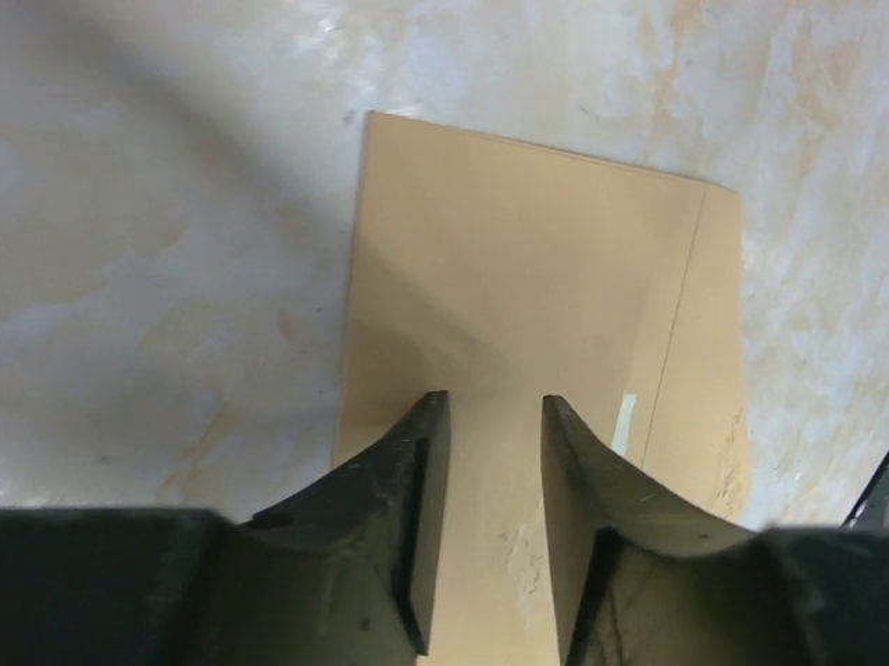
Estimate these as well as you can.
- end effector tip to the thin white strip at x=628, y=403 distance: 6 centimetres.
